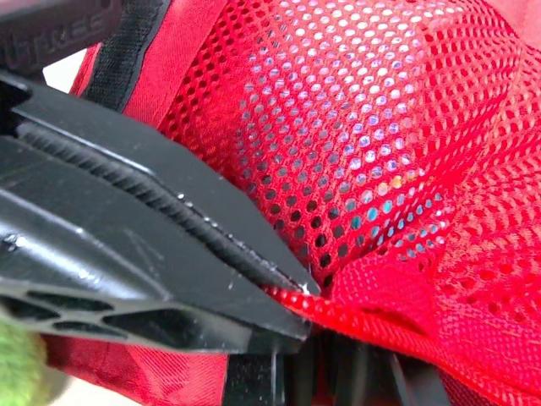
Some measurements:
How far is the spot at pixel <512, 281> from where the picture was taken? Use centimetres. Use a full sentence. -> The z-distance from the camera to the spot at pixel <512, 281> is 8.4 centimetres.
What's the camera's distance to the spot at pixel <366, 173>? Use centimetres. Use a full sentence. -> Seen from the camera, the spot at pixel <366, 173> lies at a depth of 8.9 centimetres.
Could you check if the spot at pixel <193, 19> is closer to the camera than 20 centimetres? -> yes
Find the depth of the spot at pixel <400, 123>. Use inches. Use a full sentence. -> The depth of the spot at pixel <400, 123> is 3.8 inches.
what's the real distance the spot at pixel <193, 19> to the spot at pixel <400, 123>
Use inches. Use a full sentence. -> As the crow flies, the spot at pixel <193, 19> to the spot at pixel <400, 123> is 3.6 inches.
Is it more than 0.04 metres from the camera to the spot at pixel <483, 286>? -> yes
